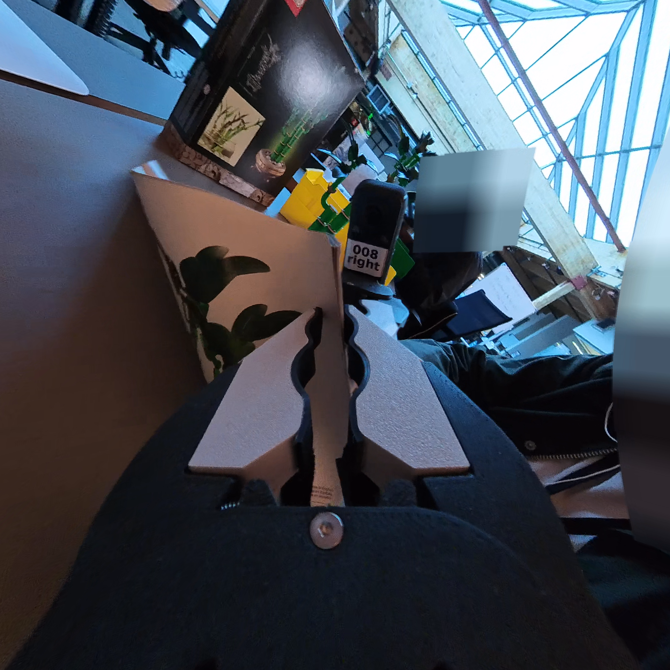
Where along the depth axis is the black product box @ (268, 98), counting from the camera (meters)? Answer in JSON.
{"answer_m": 0.392}
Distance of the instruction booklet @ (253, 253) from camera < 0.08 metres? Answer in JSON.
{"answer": false}
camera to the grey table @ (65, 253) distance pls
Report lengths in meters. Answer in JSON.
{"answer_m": 0.193}
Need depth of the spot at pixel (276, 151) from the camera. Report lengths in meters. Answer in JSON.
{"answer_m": 0.464}
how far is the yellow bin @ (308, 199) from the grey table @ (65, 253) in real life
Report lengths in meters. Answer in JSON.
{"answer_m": 0.457}
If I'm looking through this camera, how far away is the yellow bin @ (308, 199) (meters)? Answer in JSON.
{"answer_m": 0.572}
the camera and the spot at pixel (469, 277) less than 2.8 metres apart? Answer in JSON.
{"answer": true}
